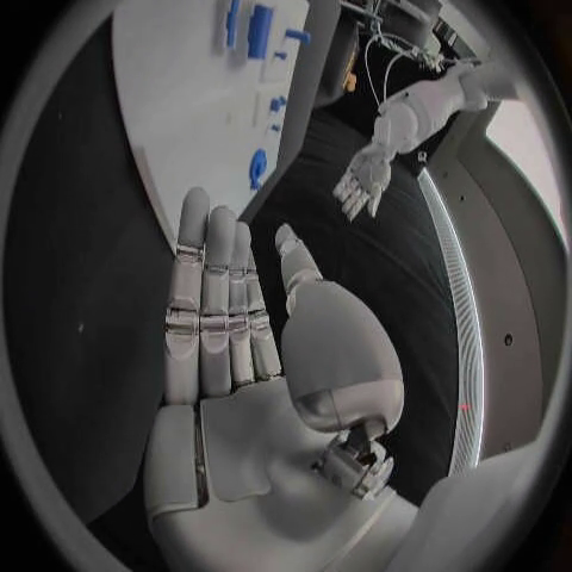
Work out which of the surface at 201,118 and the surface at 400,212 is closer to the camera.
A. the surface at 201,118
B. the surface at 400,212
A
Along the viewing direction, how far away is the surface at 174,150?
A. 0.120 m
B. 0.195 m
A
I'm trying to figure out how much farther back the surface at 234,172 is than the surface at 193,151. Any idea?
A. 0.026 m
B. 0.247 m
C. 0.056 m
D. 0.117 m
D
